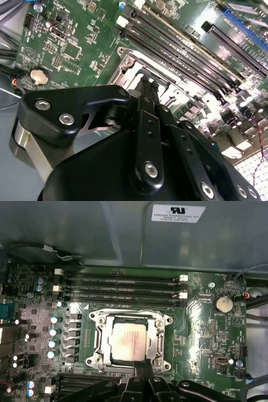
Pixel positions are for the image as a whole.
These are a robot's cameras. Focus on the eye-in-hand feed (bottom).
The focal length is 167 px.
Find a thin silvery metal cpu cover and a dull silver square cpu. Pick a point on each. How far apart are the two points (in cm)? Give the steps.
Thin silvery metal cpu cover: pixel (130, 316), depth ≈ 20.2 cm
Dull silver square cpu: pixel (128, 341), depth ≈ 19.5 cm
Offset across the image ≈ 2.9 cm
Depth offset = 20.2 - 19.5 = 0.7 cm
Distance = √(offset across the image² + depth offset²) = √(2.9² + 0.7²) = 3.0 cm
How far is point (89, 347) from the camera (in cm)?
20.2
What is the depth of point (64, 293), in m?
0.199
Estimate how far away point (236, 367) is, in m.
0.199
